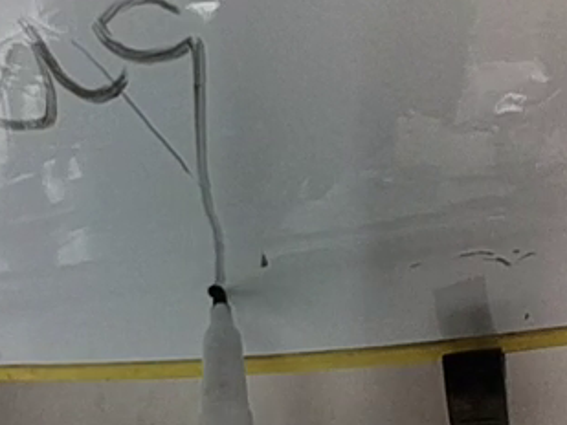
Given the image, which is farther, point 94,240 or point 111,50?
point 94,240

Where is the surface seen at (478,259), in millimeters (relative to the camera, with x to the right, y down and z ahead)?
(41, 10, 128)

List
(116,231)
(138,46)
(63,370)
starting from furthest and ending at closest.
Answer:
(63,370) → (116,231) → (138,46)

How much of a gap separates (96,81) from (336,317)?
72mm

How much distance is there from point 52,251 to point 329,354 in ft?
0.224

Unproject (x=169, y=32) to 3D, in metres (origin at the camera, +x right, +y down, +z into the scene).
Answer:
(-0.020, -0.032, 0.107)

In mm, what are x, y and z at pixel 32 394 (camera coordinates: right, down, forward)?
(-78, 57, 182)

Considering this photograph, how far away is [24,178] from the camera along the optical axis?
0.415 ft

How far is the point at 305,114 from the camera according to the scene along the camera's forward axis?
0.374ft

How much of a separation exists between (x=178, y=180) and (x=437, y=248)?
54 millimetres

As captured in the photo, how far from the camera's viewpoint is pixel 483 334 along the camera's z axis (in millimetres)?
139

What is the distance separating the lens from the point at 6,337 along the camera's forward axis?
15.5 centimetres

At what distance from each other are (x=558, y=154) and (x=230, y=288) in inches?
2.92

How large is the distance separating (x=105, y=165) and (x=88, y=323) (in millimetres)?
46

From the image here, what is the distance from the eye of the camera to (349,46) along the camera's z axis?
0.106 metres

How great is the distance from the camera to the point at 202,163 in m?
0.121

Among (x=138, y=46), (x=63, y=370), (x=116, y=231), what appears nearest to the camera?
(x=138, y=46)

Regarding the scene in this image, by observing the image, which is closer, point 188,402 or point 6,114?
point 6,114

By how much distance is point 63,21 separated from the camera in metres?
0.107

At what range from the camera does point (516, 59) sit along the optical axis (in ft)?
0.342

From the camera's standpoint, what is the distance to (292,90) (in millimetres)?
111

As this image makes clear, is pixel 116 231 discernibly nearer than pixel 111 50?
No

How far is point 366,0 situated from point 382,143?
0.027 meters
